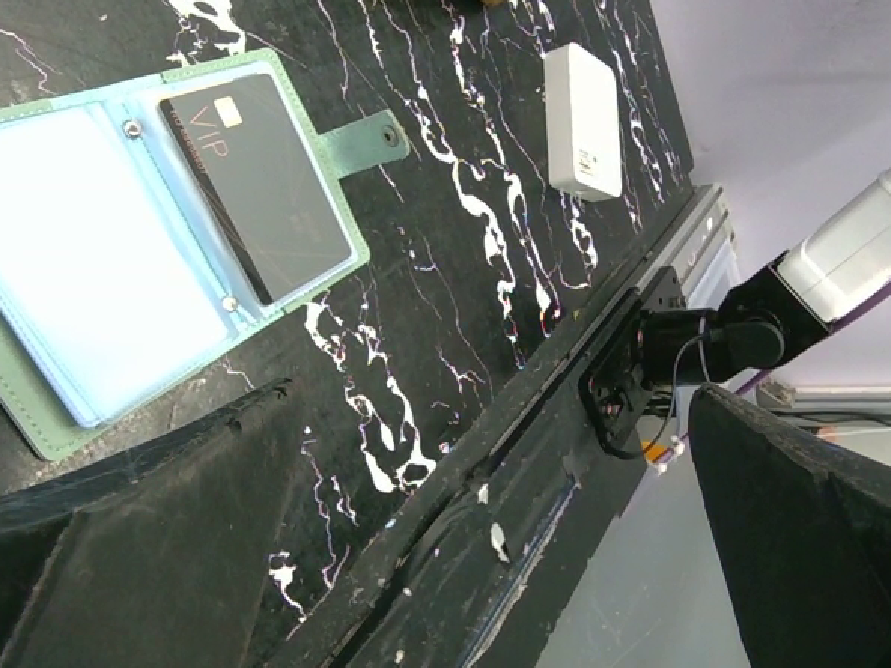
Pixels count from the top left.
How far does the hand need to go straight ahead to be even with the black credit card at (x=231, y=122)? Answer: about 142 mm
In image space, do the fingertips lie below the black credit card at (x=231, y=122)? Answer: yes
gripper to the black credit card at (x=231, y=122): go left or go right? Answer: left
